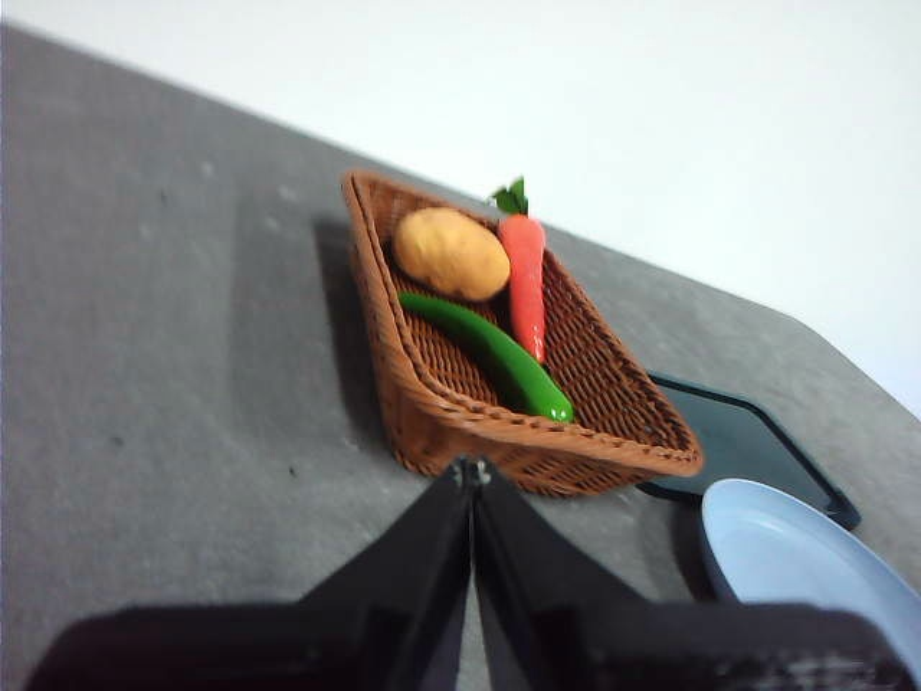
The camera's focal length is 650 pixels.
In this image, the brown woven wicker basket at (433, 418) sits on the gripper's left.
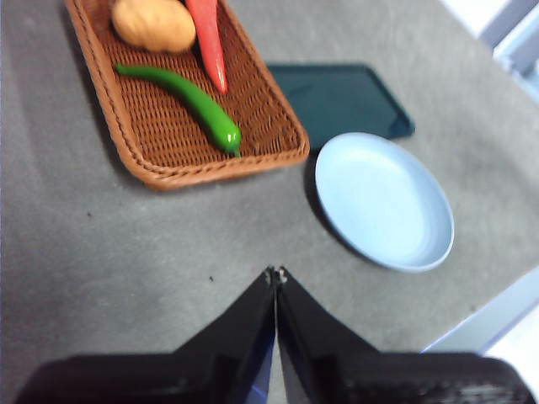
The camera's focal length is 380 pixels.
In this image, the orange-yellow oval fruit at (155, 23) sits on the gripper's left.
